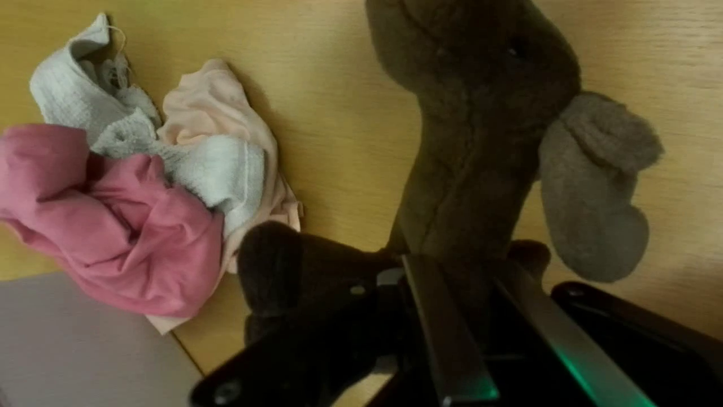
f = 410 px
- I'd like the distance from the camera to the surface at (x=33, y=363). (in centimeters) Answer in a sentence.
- From the lens, the surface at (x=33, y=363) is about 33.5 cm away.
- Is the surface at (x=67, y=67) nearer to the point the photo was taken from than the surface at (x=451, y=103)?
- no
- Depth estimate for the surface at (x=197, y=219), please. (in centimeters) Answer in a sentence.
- The depth of the surface at (x=197, y=219) is 30.9 cm.
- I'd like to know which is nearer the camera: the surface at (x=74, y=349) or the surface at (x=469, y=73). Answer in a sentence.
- When the surface at (x=74, y=349) and the surface at (x=469, y=73) are compared by distance to the camera, the closer is the surface at (x=469, y=73).
